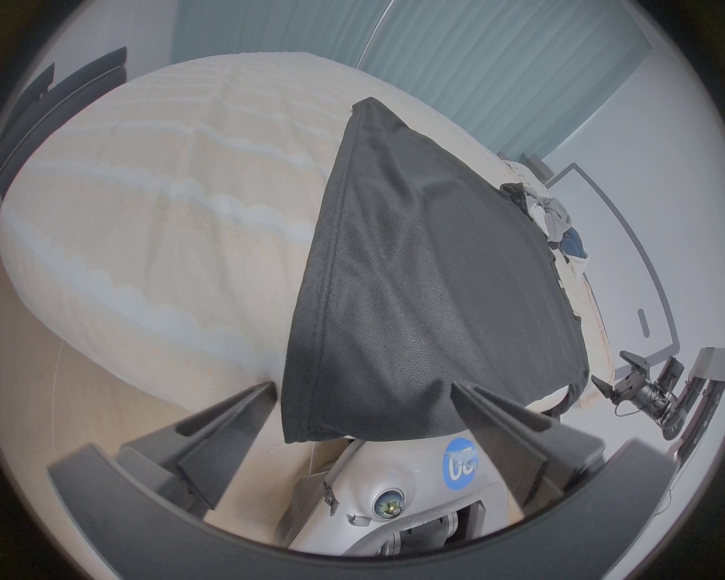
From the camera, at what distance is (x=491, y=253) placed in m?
0.204

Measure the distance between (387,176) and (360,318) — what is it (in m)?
0.143

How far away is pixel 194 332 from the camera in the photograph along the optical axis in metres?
0.071

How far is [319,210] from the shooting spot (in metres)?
0.128

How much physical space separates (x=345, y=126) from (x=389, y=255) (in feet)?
0.687

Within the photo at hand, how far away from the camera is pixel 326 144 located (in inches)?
6.76

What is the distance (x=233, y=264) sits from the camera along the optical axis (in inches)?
3.49

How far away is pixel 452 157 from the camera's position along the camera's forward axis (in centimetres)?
30.3

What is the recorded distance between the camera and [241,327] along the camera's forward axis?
80 millimetres

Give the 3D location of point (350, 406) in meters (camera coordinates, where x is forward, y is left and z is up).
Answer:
(0.090, 0.006, -0.059)

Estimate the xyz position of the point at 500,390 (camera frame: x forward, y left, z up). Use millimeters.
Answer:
(129, -113, -82)

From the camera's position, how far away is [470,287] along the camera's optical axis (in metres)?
0.160

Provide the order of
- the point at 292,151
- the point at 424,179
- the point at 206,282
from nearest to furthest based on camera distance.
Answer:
the point at 206,282 < the point at 292,151 < the point at 424,179

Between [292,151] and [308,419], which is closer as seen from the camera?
[308,419]

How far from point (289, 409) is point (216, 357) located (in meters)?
0.041

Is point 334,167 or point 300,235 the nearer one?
point 300,235

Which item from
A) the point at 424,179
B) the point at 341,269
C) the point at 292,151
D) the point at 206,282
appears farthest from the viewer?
the point at 424,179

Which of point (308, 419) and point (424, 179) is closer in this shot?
point (308, 419)

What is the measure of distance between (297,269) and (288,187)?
6.8 cm

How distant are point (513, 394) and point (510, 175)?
3.707 feet

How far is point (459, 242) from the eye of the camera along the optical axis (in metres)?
0.181

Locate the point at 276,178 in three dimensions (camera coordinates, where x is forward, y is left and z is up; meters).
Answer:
(0.125, 0.062, 0.082)

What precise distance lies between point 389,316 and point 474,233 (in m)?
0.169
